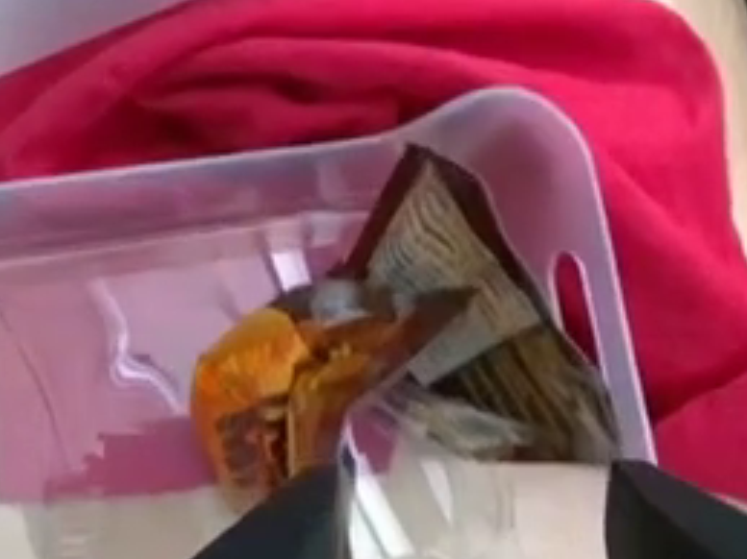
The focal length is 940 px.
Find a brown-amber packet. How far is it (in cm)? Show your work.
Pixel: (500, 364)
Opposite edges: (381, 190), (574, 460)
Apparent size = √((574 - 381)² + (460 - 190)²) = 332 px
Actual size ≈ 7.6 cm
Distance = focal length · actual size / apparent size = 940 · 7.6 / 332 = 21.5 cm
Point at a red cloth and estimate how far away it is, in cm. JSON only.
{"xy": [416, 12], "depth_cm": 26.1}
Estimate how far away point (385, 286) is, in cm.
21.6
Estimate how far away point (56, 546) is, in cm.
27.2
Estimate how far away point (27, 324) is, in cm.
27.7
